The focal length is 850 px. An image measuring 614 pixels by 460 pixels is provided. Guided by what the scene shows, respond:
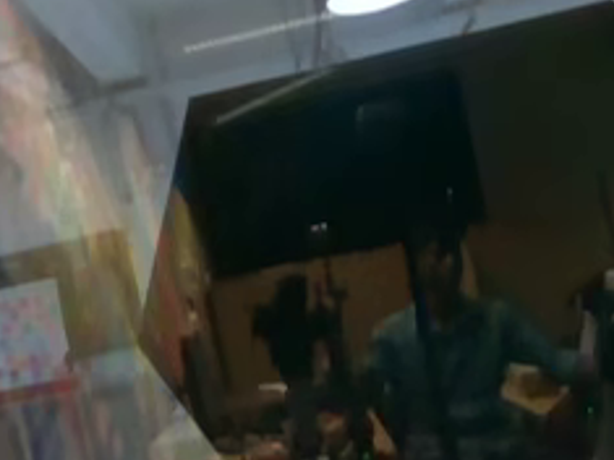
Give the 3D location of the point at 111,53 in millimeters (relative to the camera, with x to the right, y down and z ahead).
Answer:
(-180, -159, 773)

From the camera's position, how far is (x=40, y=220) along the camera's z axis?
2.522 ft

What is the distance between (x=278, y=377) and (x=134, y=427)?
141 mm

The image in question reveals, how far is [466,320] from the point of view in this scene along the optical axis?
764 mm

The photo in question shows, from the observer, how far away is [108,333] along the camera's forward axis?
0.765 meters

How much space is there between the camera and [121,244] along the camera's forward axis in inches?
30.24

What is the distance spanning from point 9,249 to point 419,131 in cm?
38.8

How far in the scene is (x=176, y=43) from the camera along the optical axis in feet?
2.535

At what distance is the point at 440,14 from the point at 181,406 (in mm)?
417

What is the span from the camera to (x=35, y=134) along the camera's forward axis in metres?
0.771

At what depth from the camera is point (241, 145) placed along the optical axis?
771 mm

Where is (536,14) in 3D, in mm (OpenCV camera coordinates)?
(195, -184, 771)

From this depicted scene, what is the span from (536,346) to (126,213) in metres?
0.384

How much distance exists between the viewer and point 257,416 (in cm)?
76.2

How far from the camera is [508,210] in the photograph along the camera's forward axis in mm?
767

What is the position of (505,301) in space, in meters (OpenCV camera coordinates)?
(0.172, 0.065, 0.764)

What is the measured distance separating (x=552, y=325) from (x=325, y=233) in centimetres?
21.4

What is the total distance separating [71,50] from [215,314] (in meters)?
0.274
